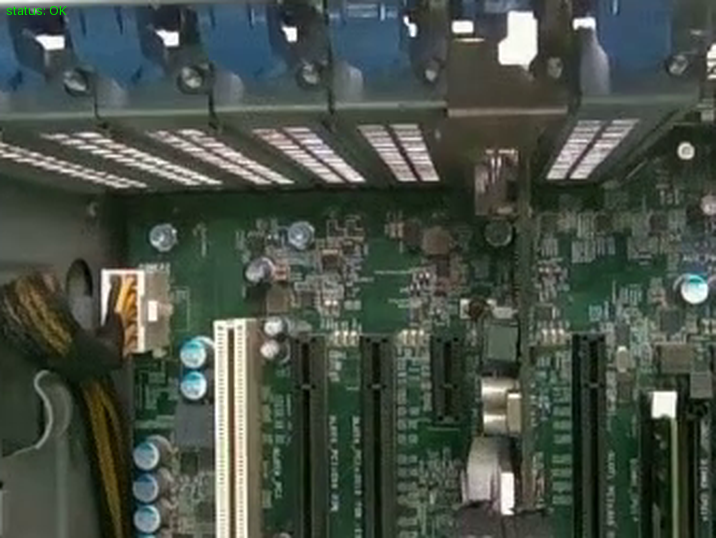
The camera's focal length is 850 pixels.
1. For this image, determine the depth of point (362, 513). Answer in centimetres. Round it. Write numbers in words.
twenty-five centimetres
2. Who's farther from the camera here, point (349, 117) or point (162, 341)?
point (162, 341)
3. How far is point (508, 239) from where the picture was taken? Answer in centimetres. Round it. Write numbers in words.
twenty-four centimetres
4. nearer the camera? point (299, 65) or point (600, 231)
point (299, 65)
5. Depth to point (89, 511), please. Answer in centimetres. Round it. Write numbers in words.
twenty-five centimetres
